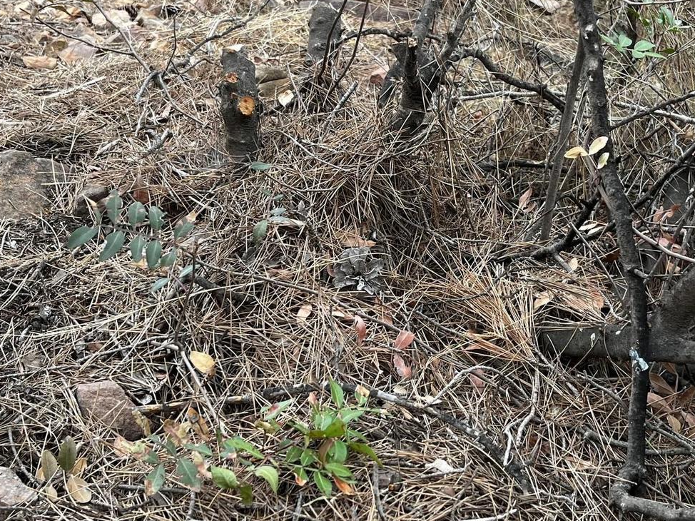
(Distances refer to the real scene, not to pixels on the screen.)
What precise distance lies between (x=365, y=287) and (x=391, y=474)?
20.6 inches

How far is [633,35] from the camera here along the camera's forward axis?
2.69m

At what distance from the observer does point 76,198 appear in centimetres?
239

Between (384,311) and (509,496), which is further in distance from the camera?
(384,311)

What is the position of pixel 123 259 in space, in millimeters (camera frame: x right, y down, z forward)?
(-529, -5, 2232)

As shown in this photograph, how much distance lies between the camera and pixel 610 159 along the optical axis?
1.86 meters

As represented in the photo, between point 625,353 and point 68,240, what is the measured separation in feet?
3.96

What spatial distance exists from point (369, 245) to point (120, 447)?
2.48 feet

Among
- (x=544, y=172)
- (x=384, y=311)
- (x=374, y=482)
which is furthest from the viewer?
(x=544, y=172)

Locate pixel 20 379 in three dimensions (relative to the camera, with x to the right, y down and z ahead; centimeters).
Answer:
(-66, 24, 194)

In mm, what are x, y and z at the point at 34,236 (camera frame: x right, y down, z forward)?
(-762, -62, 2308)

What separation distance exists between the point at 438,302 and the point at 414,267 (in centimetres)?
13

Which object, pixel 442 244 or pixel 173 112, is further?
pixel 173 112

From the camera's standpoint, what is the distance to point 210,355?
1.99m

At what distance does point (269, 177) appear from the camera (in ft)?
7.64

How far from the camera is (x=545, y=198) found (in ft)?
7.72

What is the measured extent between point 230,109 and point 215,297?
19.1 inches

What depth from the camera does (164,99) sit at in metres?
2.79

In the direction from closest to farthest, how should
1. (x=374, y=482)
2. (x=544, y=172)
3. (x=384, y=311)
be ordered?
(x=374, y=482), (x=384, y=311), (x=544, y=172)

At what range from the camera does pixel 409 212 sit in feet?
7.64

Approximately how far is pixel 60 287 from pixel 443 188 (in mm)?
960

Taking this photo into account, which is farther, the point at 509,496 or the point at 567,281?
the point at 567,281

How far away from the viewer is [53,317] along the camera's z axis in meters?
2.12
